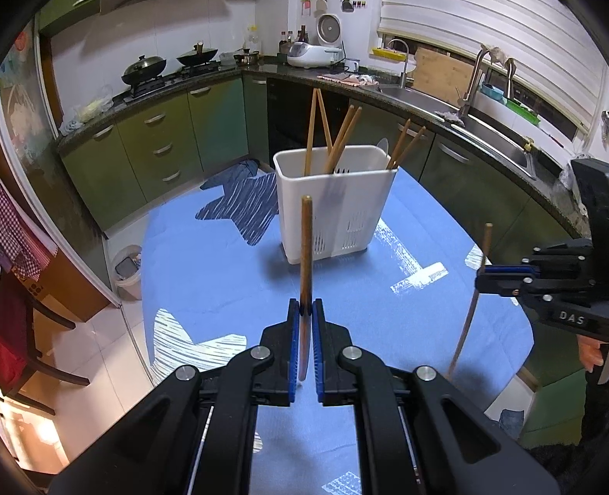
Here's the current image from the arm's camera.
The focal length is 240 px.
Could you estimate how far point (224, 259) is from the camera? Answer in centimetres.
Estimated at 36.3 cm.
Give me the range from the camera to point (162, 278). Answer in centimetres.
33.4 cm from the camera.
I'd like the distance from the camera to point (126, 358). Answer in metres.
Its depth is about 0.825 m.
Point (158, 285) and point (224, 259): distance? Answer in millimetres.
Just about 119 mm.
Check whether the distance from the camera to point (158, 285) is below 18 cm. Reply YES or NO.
NO
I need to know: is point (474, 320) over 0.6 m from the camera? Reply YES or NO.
NO
